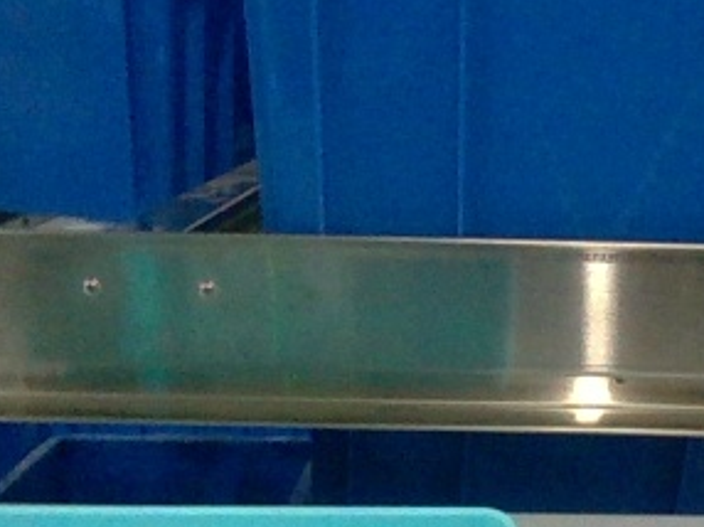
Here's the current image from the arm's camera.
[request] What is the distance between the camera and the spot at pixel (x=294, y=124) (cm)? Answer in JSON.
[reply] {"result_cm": 48.6}
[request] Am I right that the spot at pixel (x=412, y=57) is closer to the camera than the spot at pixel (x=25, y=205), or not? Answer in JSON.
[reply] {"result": true}
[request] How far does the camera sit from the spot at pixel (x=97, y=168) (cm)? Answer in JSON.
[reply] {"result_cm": 65.7}
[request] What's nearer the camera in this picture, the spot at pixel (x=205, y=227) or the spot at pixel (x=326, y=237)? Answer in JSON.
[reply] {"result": "spot at pixel (x=326, y=237)"}
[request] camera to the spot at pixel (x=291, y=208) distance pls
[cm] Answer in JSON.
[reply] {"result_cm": 49.9}
